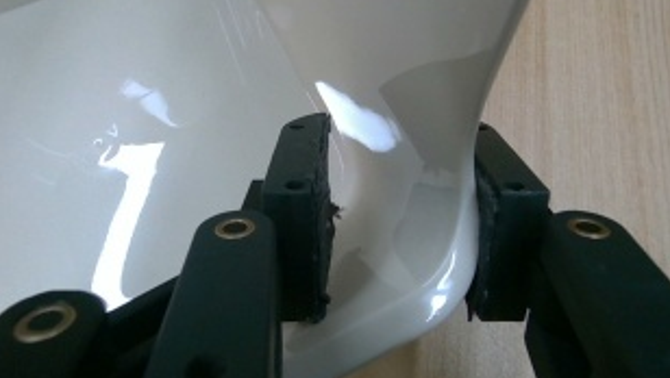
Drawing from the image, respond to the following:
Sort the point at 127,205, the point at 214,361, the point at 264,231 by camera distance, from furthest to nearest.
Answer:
1. the point at 127,205
2. the point at 264,231
3. the point at 214,361

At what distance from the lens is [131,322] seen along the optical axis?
71mm

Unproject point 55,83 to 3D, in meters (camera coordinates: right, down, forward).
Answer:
(-0.113, -0.043, 0.191)

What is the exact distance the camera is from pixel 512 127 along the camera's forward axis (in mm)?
161

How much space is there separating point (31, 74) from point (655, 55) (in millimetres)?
244

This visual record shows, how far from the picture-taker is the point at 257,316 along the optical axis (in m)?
0.059

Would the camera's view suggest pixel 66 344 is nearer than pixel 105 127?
Yes

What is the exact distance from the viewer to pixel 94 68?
0.193 metres

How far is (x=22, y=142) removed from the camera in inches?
7.14

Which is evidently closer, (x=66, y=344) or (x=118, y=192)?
(x=66, y=344)

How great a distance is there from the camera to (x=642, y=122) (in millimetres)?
158

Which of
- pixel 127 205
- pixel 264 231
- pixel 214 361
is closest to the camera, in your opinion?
pixel 214 361

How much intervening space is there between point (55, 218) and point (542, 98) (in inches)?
6.98

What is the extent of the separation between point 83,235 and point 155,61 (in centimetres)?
7.5

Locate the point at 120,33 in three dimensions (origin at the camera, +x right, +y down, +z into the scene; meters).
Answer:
(-0.091, -0.066, 0.199)

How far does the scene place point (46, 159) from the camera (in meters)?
0.178

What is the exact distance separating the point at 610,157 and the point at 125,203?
168mm

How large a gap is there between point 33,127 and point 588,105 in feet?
0.679

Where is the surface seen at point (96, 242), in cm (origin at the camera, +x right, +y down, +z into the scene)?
(-8.1, 1.8, 16.5)

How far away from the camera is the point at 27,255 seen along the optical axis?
0.163 metres

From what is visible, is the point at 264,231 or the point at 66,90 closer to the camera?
the point at 264,231

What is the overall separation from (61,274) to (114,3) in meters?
0.120

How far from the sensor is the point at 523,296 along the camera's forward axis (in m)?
0.086
